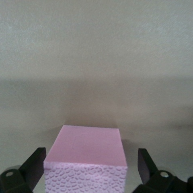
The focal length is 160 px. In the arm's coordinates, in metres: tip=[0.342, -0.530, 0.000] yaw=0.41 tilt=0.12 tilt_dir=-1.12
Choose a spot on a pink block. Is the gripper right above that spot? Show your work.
Pink block: pixel (86, 152)
Going straight down, the gripper lands at: (92, 152)
Offset right in the image ≈ -0.001 m
Offset up in the image ≈ 0.028 m
Image right, in the arm's axes = (cos(yaw), sin(yaw)) = (cos(0.41), sin(0.41)) = (0.917, 0.399)
Image up, in the arm's axes = (-sin(yaw), cos(yaw)) = (-0.399, 0.917)
Move = offset right · image right + offset up · image up = -0.001 · (0.917, 0.399) + 0.028 · (-0.399, 0.917) = (-0.012, 0.025) m
Target = tip + move = (0.342, -0.530) + (-0.012, 0.025) = (0.330, -0.505) m
Distance to move = √((-0.012)² + 0.025²) = 0.028 m
Lined up (within 0.02 m)? 0.028 ≥ 0.02, so no
